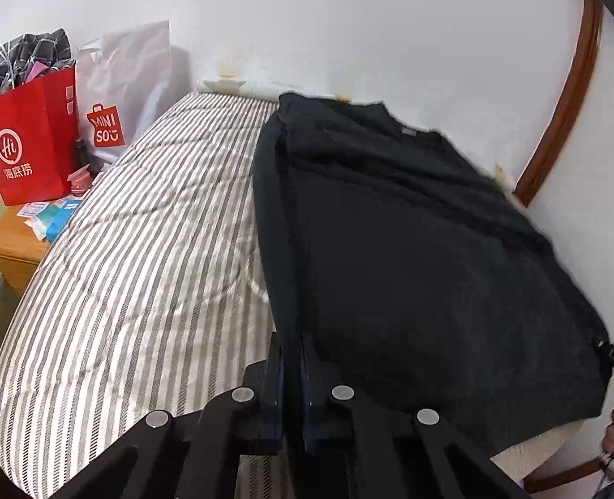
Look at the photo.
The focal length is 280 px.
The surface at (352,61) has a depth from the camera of 48.6 centimeters.
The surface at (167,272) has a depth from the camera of 16.7 centimeters.
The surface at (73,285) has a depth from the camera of 13.6 centimeters.
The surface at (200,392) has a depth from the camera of 12.2 centimeters.
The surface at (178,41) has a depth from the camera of 41.6 centimeters.
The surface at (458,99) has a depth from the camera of 53.5 centimeters.
